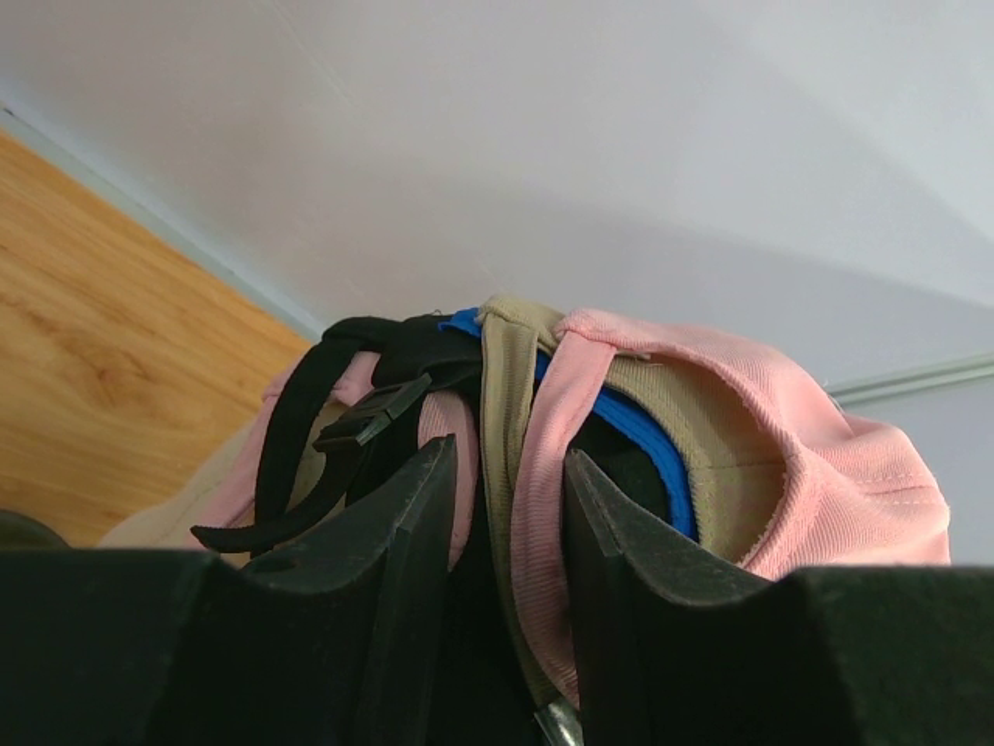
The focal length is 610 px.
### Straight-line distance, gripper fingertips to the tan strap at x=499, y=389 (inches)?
roughly 0.7 inches

